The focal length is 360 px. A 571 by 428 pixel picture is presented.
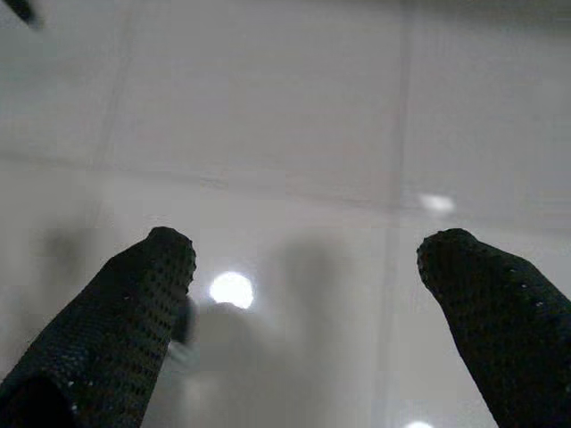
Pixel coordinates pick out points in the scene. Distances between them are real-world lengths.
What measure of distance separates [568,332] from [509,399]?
0.085 feet

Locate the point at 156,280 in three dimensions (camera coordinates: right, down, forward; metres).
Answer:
(-0.028, 0.016, 0.079)

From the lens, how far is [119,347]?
6.4 cm

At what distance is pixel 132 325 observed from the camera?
6.8 centimetres

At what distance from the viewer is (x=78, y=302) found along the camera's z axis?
0.215 ft

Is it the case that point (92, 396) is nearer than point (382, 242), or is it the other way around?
point (92, 396)

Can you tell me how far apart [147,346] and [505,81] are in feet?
3.040

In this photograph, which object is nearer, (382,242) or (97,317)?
(97,317)

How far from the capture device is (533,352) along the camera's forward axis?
0.065 m

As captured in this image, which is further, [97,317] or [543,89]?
[543,89]

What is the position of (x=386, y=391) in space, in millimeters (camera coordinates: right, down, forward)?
(157, 284, 558)

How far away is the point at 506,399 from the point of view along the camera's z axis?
7.2 cm

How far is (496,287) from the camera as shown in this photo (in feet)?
0.237

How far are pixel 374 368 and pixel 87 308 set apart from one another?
58.0 centimetres

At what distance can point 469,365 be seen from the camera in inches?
3.25

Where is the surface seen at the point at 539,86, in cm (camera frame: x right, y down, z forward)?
(56.4, -27.5, 79.9)

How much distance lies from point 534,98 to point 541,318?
0.920 metres

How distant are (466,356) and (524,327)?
2.3 centimetres

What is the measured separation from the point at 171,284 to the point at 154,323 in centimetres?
1.2

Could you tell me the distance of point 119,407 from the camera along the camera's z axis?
63mm

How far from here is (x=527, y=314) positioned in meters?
0.064
